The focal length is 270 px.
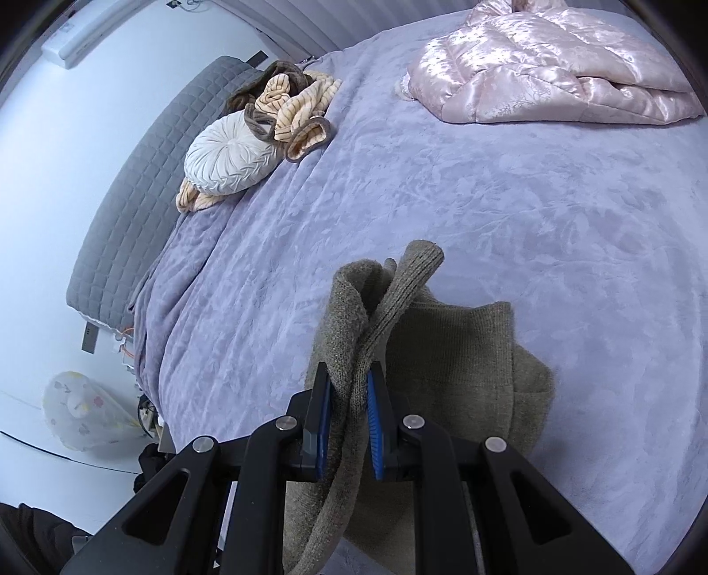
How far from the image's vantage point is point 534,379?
0.596ft

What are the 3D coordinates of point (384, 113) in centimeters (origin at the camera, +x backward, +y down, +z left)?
(-47.2, -39.9, -7.4)

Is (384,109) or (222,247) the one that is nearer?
(384,109)

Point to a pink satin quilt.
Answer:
(553, 71)

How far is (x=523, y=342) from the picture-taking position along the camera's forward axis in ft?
0.67

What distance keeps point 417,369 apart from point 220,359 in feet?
1.38

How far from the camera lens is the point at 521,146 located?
0.26m

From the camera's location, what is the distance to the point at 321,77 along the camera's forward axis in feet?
2.26

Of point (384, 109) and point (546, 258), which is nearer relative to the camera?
point (546, 258)

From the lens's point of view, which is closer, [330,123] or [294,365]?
[294,365]

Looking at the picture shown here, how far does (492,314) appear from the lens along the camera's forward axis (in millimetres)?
213

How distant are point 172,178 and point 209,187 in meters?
0.60

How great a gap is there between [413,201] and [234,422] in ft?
1.50

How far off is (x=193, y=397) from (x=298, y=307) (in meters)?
0.38

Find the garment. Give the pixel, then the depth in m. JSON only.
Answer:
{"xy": [460, 354], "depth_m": 0.220}

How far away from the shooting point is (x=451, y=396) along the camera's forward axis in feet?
0.70

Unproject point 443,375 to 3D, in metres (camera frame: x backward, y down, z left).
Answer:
(-0.222, 0.063, -0.082)

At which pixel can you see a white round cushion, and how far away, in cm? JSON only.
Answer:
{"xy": [229, 159], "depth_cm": 64.5}

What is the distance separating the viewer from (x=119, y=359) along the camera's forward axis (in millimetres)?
1044

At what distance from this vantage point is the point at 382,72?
563 mm

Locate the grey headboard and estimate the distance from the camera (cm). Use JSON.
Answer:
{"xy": [146, 186], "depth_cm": 93.2}
